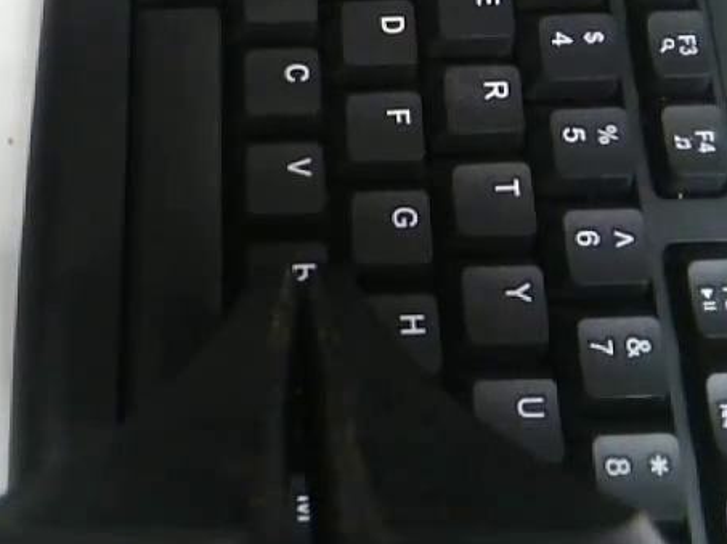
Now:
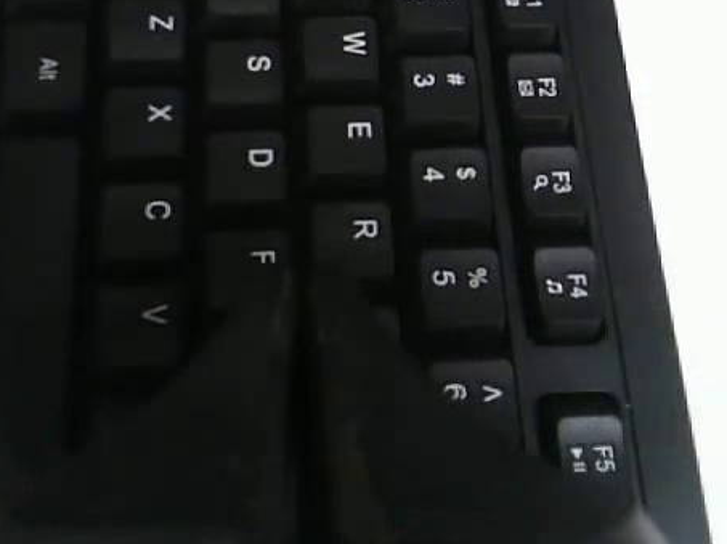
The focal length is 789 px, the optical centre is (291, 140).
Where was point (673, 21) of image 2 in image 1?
out of view
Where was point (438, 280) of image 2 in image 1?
[569, 136]
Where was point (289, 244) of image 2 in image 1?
[422, 106]
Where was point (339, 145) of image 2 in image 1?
[469, 14]
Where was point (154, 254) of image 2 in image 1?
[296, 113]
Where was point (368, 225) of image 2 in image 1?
[499, 87]
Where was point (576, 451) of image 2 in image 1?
[707, 291]
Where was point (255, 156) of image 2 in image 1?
[387, 23]
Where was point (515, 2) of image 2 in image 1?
out of view
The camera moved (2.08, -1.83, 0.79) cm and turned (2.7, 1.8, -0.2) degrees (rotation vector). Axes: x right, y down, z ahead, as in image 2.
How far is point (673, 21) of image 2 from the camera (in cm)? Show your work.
Same point in image 1: out of view, so can't triangulate
Estimated depth ≈ 18.2 cm
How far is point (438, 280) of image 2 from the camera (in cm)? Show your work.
Same point in image 1: (569, 136)
Lens distortion: small
Without the rotation = (569, 136) rotated by (-2.7, -1.8, 0.2) degrees = (542, 174)
Disparity in y = 174 - 280 = -106 px
Pixels from centre = 174 - 140 = 34 px
Depth = (focal length * move down - pixels from centre * move ahead) / disparity = (789 * (-1.83) - 34 * 0.79) / (-106) = (-1443.87 - 26.86) / (-106) = -1470.73 / (-106) = 13.9 cm
